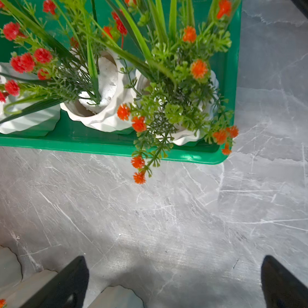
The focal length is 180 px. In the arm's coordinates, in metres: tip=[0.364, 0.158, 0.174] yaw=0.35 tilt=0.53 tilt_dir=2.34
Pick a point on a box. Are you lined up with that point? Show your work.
Box: pixel (93, 142)
Where the gripper would land: (202, 202)
Offset right in the picture: about -0.123 m
Offset up in the picture: about 0.072 m
Picture right, in the arm's axes = (cos(yaw), sin(yaw)) = (cos(0.35), sin(0.35)) = (0.939, 0.343)
Picture up, in the arm's axes = (-sin(yaw), cos(yaw)) = (-0.343, 0.939)
Move = offset right * picture right + offset up * picture up = -0.123 * (0.939, 0.343) + 0.072 * (-0.343, 0.939) = (-0.140, 0.025) m
Goal = tip + move = (0.364, 0.158) + (-0.140, 0.025) = (0.224, 0.183) m
Length of the move = sqrt((-0.140)^2 + 0.025^2) = 0.142 m
Lined up (within 0.02 m)? 0.142 >= 0.02, so no
